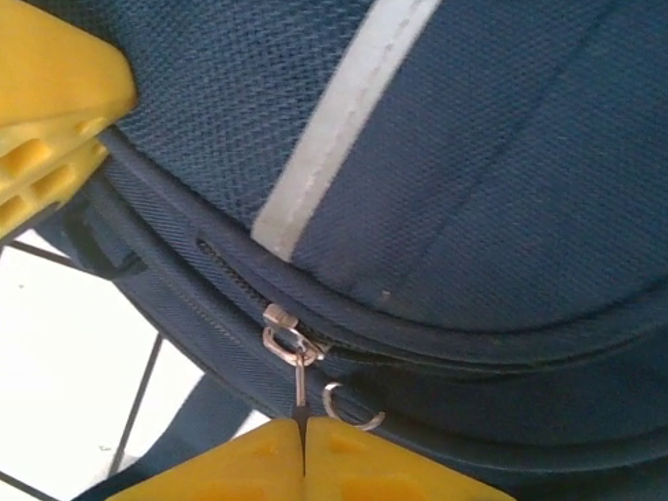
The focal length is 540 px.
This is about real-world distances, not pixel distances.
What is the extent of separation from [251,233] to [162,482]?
0.06m

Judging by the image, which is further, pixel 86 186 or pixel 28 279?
pixel 28 279

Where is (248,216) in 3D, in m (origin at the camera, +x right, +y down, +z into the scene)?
(-0.018, -0.007, 0.114)

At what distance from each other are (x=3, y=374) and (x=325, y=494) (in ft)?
0.77

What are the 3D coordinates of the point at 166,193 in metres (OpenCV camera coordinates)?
(-0.037, -0.013, 0.118)

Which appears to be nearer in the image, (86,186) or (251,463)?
(251,463)

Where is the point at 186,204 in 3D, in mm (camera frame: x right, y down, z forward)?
(-32, -10, 117)

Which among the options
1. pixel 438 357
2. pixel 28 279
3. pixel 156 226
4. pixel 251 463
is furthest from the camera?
pixel 28 279

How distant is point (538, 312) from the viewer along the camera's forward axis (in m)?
0.10

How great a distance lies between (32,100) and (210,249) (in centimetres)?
4.7

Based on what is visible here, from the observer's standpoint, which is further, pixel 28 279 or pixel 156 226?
pixel 28 279

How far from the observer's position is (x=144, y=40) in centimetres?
11.3

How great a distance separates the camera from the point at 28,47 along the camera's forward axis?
0.332ft

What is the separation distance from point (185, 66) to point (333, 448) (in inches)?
3.13

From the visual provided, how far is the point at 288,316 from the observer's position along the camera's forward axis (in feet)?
0.38

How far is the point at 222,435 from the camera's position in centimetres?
21.2

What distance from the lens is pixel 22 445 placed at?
231mm

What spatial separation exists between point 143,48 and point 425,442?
0.11m

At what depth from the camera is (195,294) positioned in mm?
129

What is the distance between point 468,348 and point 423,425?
0.03 meters

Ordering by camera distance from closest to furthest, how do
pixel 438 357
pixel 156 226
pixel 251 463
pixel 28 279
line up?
pixel 251 463, pixel 438 357, pixel 156 226, pixel 28 279

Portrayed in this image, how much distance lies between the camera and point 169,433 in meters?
0.22

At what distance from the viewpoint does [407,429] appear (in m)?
0.12
